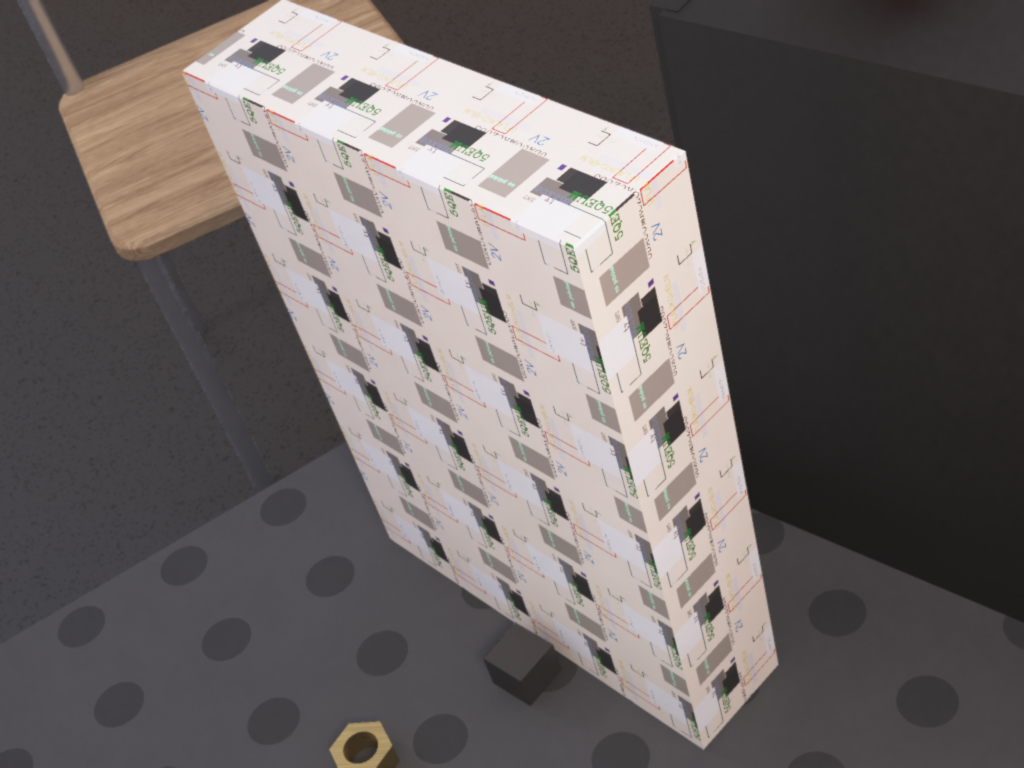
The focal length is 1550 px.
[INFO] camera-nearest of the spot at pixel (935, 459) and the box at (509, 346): the box at (509, 346)
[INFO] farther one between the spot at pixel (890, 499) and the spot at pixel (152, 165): the spot at pixel (152, 165)
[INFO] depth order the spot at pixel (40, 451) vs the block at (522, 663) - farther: the spot at pixel (40, 451)
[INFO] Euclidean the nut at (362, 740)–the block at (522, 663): 8 cm
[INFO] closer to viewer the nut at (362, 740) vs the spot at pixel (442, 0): the nut at (362, 740)
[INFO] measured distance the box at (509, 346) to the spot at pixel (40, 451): 190 cm
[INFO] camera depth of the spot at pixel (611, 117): 256 cm
